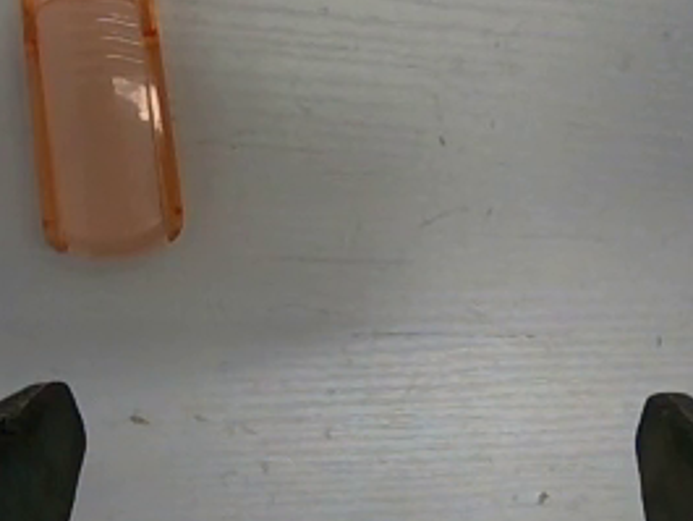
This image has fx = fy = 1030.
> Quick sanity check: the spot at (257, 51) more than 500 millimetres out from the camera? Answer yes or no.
no
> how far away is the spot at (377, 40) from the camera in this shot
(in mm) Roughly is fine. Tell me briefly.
The depth is 214 millimetres.
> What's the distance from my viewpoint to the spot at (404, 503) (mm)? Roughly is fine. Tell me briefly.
Depth: 233 millimetres.
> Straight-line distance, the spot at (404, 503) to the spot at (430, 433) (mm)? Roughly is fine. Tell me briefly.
It's about 18 millimetres.
